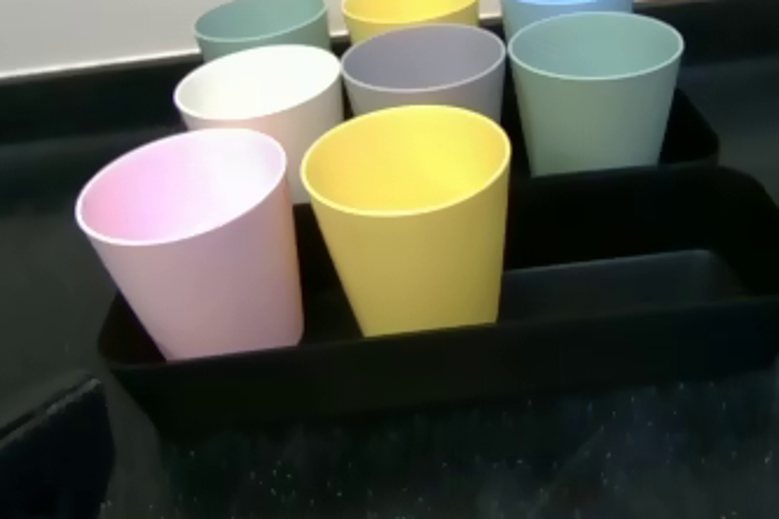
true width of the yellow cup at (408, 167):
2.5 inches
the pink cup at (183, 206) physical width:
2.6 inches
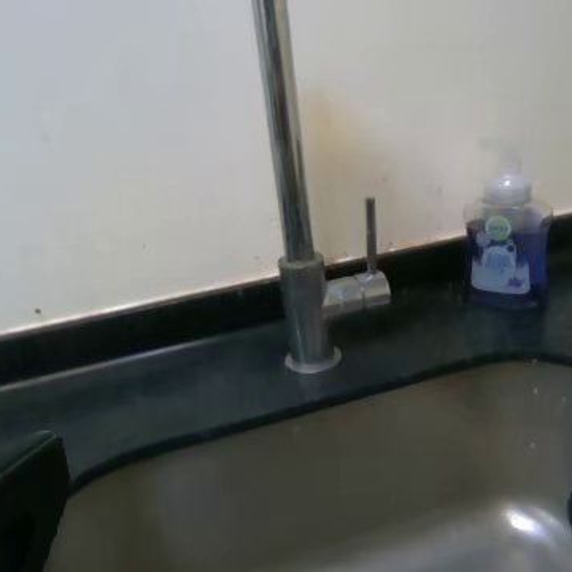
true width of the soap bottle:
2.8 inches
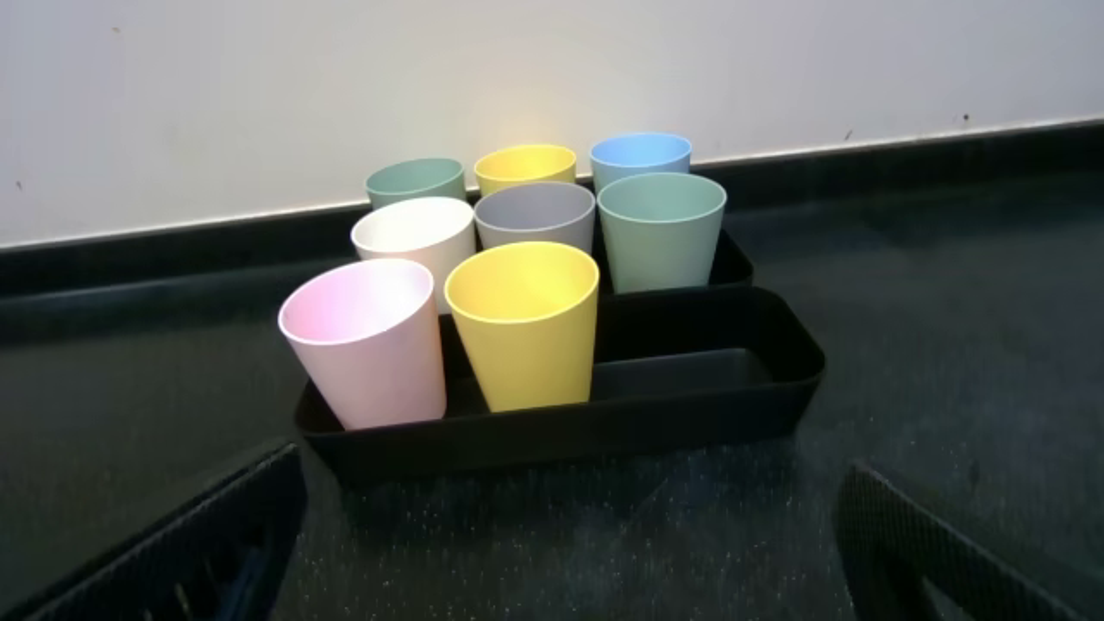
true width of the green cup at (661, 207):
2.7 inches
